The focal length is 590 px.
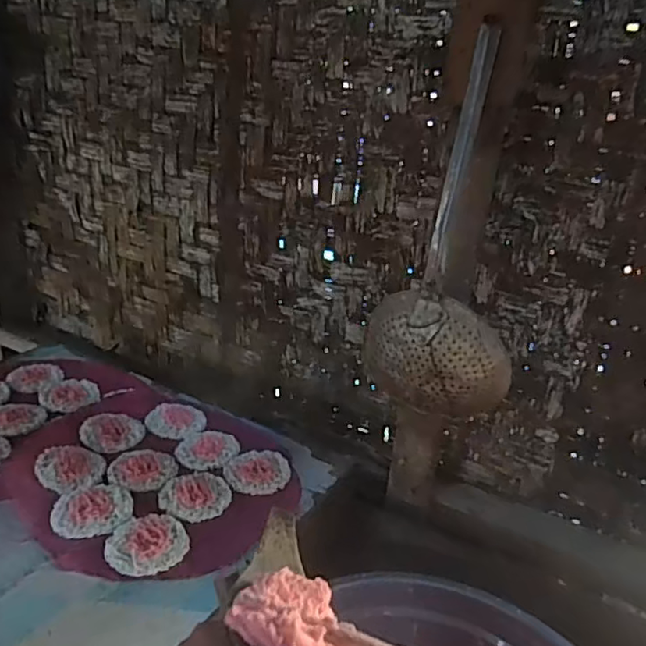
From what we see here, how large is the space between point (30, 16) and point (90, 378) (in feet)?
2.298

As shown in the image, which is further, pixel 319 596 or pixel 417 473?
pixel 417 473

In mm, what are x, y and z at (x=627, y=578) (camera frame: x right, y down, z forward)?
(429, 360, 832)

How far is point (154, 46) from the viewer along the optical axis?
3.202 ft

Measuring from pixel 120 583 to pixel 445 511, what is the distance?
0.472 metres

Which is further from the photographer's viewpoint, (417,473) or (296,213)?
(296,213)

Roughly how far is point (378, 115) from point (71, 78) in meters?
0.609

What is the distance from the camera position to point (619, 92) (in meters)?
0.711

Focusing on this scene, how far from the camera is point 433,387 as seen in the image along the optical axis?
70.4cm

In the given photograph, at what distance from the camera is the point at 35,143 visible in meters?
1.177

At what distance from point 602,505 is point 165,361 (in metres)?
0.815

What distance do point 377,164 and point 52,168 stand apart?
2.302ft

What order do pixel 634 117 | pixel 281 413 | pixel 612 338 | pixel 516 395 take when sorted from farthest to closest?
pixel 281 413 > pixel 516 395 > pixel 612 338 > pixel 634 117

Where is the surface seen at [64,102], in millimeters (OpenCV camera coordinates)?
(-483, -411, 1103)

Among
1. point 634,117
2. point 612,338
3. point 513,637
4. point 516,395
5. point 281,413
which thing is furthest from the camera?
point 281,413

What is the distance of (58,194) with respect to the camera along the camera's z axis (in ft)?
3.902

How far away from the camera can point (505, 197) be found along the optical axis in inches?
31.20

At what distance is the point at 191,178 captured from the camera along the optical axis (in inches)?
39.63

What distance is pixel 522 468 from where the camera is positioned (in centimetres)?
90.1

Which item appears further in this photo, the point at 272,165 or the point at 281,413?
the point at 281,413

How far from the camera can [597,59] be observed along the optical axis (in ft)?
2.326

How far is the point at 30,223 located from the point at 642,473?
4.050ft

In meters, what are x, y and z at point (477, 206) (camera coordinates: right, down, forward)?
(0.183, -0.139, 0.702)
